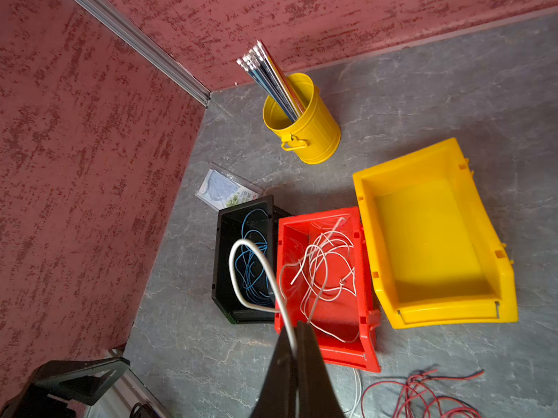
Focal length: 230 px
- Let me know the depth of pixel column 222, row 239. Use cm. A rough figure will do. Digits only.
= 42
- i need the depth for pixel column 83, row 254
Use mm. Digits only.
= 586
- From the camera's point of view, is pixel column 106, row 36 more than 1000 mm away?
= No
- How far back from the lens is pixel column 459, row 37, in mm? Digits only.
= 349
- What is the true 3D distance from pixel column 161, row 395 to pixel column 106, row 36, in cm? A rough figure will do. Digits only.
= 75
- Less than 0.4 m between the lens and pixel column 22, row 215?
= No
